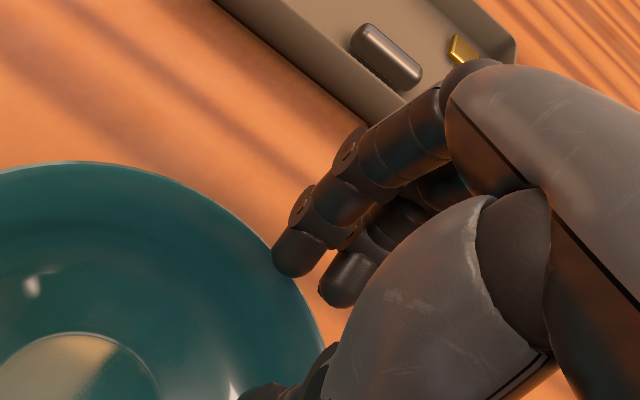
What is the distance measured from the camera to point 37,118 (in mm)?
226

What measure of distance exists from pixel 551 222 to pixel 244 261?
134mm

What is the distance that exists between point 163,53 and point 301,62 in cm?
7.7

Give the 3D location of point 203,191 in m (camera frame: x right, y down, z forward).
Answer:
(-0.050, -0.004, 0.256)

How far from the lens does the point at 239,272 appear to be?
20.2cm

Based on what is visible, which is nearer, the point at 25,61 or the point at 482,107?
the point at 482,107

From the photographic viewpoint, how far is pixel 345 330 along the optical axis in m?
0.106

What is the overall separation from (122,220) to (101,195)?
1.3 cm

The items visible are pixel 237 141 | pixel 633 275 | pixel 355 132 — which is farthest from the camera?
pixel 237 141

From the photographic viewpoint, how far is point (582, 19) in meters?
0.652

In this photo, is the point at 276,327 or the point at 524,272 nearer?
the point at 524,272

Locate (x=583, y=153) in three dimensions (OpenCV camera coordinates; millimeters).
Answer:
(37, -7, 83)

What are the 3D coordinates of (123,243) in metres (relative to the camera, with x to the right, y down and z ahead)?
(-0.066, 0.015, 0.198)

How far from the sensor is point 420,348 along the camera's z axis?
0.090 m

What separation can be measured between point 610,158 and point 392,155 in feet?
0.256

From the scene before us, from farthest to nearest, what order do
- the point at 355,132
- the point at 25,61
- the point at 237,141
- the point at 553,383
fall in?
the point at 553,383 → the point at 237,141 → the point at 25,61 → the point at 355,132

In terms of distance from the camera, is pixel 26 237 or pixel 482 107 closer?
pixel 482 107

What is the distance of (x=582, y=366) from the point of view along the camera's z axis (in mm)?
69

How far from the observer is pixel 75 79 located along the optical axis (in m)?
0.244

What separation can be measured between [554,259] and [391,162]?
0.269ft

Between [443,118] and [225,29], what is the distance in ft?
0.658

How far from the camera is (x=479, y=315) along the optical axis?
8.4cm

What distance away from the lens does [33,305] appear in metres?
0.184
